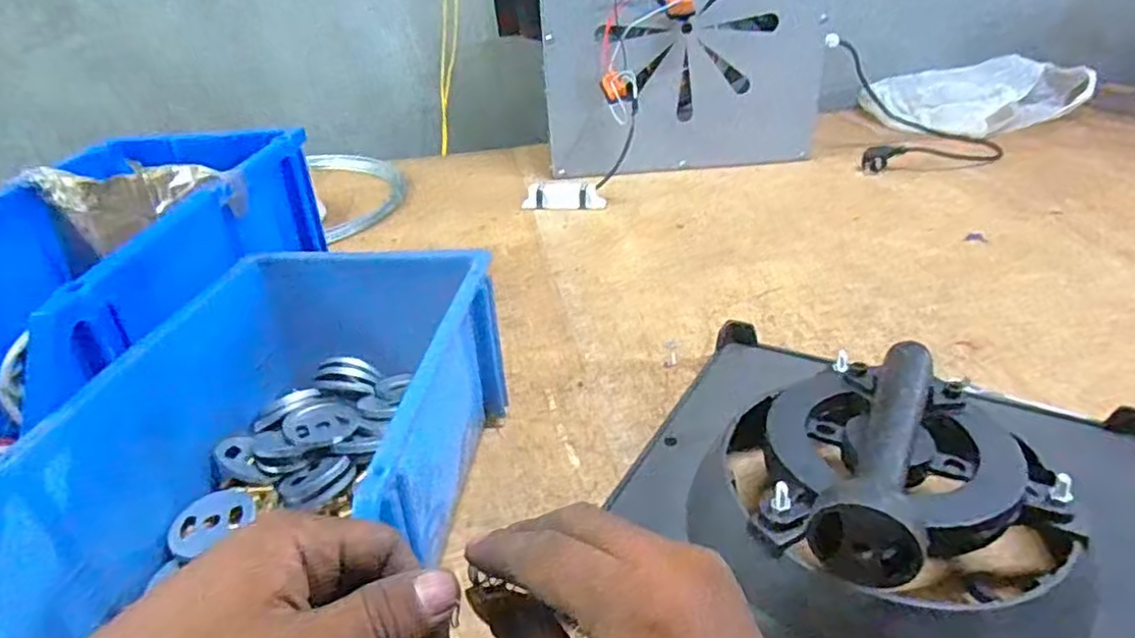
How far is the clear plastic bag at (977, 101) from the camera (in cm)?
121.0
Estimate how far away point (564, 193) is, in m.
0.92
